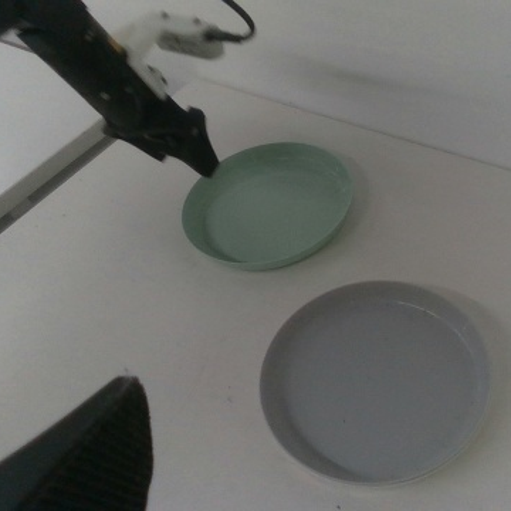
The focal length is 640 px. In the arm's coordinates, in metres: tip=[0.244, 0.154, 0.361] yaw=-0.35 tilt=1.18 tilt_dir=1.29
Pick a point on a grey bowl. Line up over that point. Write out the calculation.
Grey bowl: at (375, 382)
Going straight down, the gripper lands: below the image
Gap right in the image ~ -0.012 m
Gap up in the image ~ 0.249 m
Image right, in the arm's axes = (cos(yaw), sin(yaw)) = (cos(-0.35), sin(-0.35)) = (0.939, -0.343)
Image up, in the arm's axes = (-sin(yaw), cos(yaw)) = (0.343, 0.939)
Move = gap right * image right + gap up * image up = -0.012 * (0.939, -0.343) + 0.249 * (0.343, 0.939) = (0.074, 0.238) m
Goal = tip + move = (0.244, 0.154) + (0.074, 0.238) = (0.318, 0.392) m
Length of the move = sqrt(0.074**2 + 0.238**2) = 0.249 m
Lined up already (within 0.02 m)? 0.249 >= 0.02, so no
